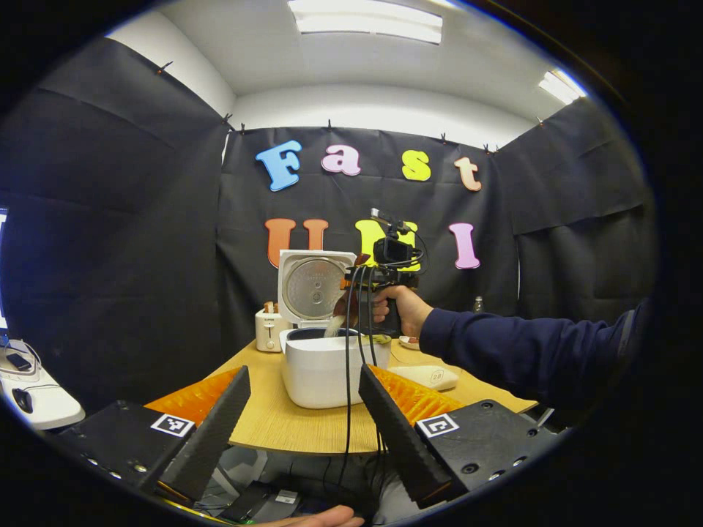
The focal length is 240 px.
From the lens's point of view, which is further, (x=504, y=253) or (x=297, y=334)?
(x=504, y=253)

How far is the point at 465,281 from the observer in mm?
1226

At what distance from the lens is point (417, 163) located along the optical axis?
1.275 meters

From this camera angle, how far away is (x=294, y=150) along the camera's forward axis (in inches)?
45.95

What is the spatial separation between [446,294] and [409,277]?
0.899 metres

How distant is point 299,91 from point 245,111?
57.4cm

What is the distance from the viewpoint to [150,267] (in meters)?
0.615

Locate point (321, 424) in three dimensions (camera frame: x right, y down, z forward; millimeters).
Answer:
(-41, 352, 346)

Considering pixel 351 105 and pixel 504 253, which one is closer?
pixel 504 253

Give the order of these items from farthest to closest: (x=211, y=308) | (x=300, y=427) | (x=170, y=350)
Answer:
(x=211, y=308)
(x=170, y=350)
(x=300, y=427)

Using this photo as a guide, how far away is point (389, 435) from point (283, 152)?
1.404m

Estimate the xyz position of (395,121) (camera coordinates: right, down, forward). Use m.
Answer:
(0.419, -1.306, 1.552)

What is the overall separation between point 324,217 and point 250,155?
0.613 metres

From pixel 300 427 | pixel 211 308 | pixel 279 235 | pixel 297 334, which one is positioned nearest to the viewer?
pixel 300 427

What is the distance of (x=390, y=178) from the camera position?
1.248 meters

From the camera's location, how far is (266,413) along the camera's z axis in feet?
1.192

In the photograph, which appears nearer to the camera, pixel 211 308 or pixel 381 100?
pixel 211 308

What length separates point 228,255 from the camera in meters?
1.027

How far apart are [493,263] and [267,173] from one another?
144.6cm

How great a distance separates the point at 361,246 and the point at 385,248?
766 millimetres

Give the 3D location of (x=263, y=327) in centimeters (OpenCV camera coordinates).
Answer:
(-30.3, 25.7, 74.7)

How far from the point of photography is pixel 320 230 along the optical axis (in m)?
1.175

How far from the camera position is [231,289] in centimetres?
104.0
